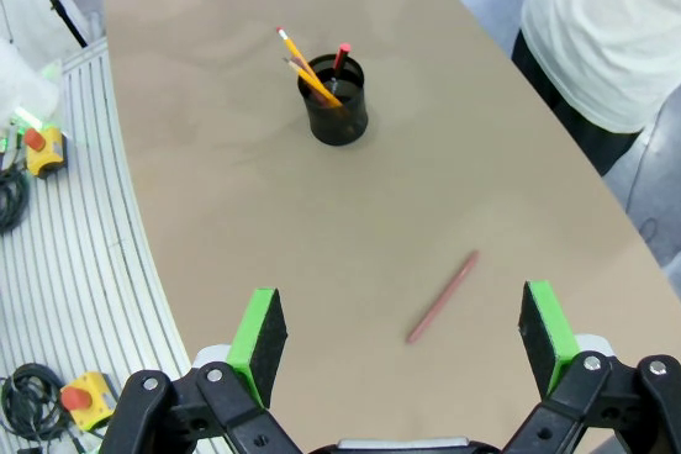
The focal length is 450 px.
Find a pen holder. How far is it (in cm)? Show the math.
Position in the image: (336, 126)
Edges: (328, 54), (336, 144)
Size in pixels = √((336 − 328)² + (144 − 54)²) = 90 px
True size ≈ 12.0 cm
Depth = focal length × true size / size in pixels = 450 × 12.0 / 90 = 60.0 cm
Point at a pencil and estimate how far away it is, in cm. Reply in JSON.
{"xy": [473, 257], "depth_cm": 54.2}
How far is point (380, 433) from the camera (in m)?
0.456
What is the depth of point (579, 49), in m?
0.682
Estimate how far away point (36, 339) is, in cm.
59.1
